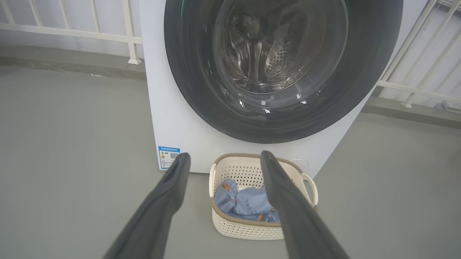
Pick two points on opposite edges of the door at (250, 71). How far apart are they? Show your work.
Actual span ~ 45.0 cm
Endpoints: (171, 71), (382, 71)
Span in the image = 382 - 171 = 211 px
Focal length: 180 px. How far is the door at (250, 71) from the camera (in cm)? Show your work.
Depth = focal length * actual span / span in the image = 180 * 45.0 / 211 = 38.4 cm
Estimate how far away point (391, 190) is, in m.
0.710
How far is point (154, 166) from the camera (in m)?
0.612
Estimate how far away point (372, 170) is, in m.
0.795
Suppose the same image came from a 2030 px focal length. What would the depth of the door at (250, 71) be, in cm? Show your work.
Depth = focal length * actual span / span in the image = 2030 * 45.0 / 211 = 432.9 cm
